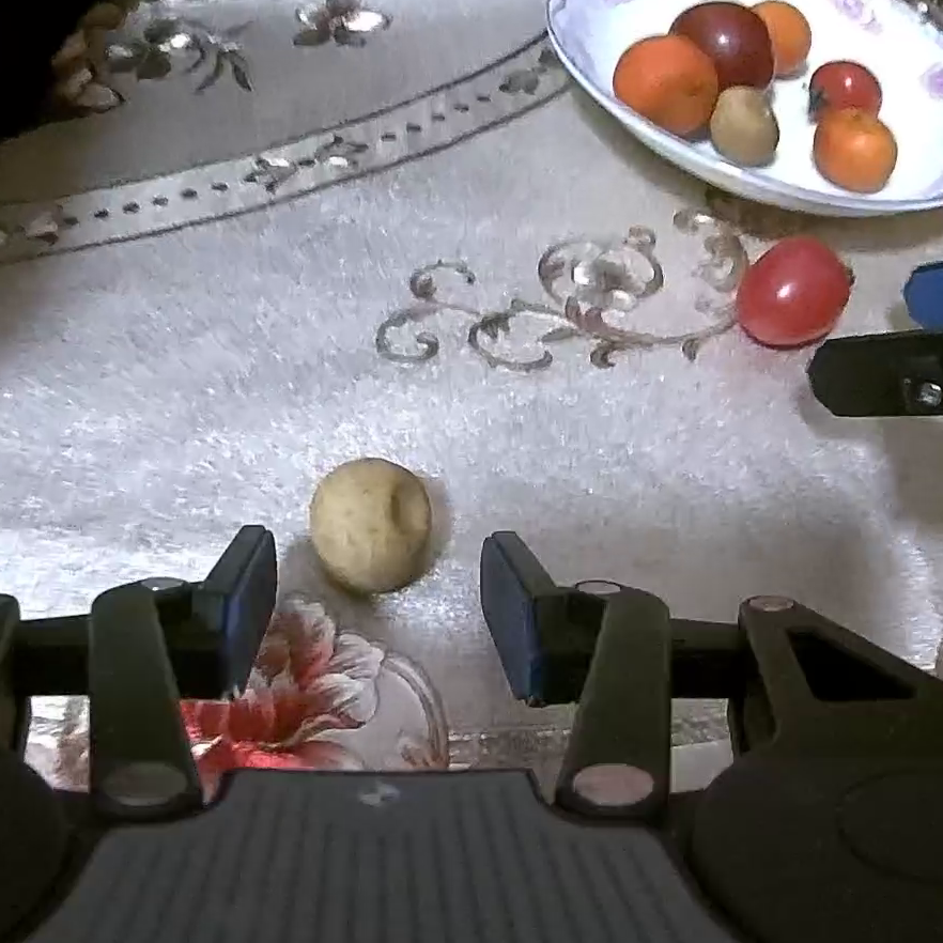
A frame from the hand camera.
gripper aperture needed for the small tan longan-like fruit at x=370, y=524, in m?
0.03
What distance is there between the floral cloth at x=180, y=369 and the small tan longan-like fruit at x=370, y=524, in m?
0.08
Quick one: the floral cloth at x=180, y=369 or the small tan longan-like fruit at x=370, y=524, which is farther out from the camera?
floral cloth
